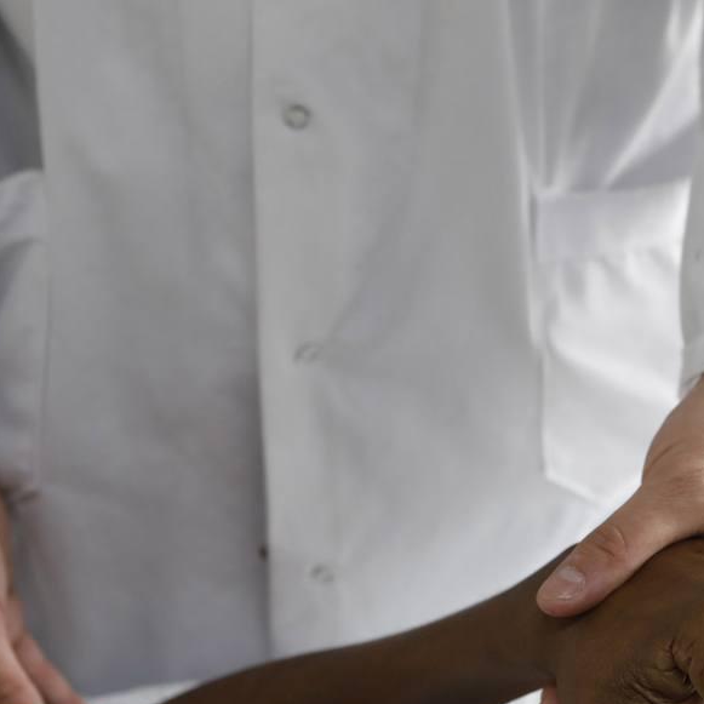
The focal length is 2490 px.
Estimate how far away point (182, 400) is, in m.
1.40
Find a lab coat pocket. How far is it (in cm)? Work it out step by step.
Pixel: (11, 324)
Opposite edges: (7, 177), (11, 497)
Apparent span = √((11 - 7)² + (497 - 177)²) = 320 px
Physical span ≈ 17.8 cm
Distance = focal length × physical span / apparent span = 2490 × 17.8 / 320 = 138.5 cm
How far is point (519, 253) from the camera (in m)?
1.33
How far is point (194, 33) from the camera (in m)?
1.26
